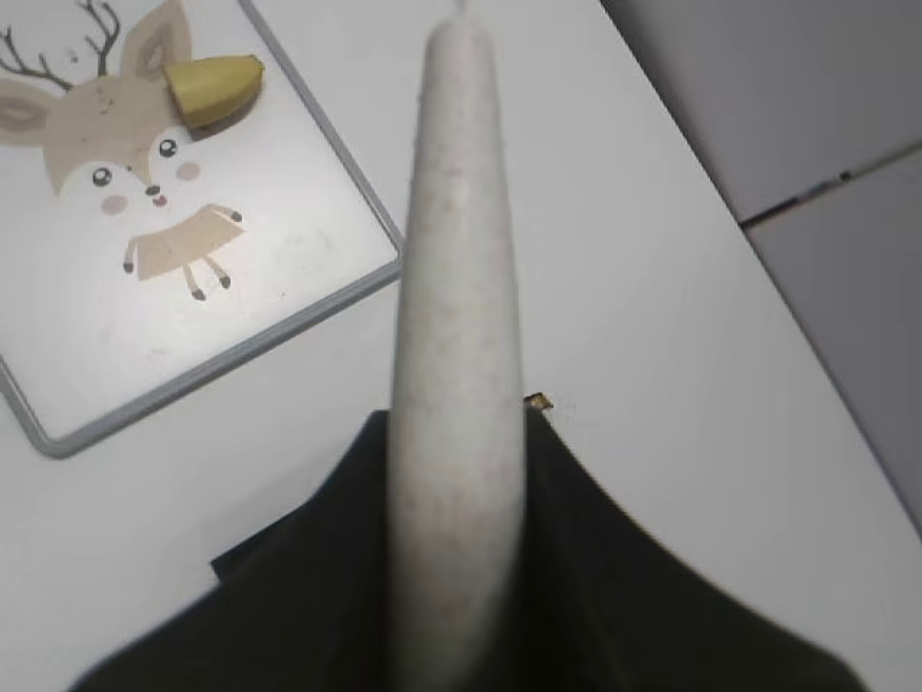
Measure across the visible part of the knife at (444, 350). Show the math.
Physical size ≈ 1.8 cm
Edge pixels: (396, 350), (519, 350)
Size in pixels = 519 − 396 = 123 px
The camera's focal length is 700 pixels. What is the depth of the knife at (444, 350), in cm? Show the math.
Depth = focal length × physical size / size in pixels = 700 × 1.8 / 123 = 10.2 cm
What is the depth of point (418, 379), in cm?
9.6
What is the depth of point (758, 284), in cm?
49.0
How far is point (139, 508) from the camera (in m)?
0.369
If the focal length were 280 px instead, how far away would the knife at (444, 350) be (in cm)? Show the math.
Depth = focal length × physical size / size in pixels = 280 × 1.8 / 123 = 4.1 cm
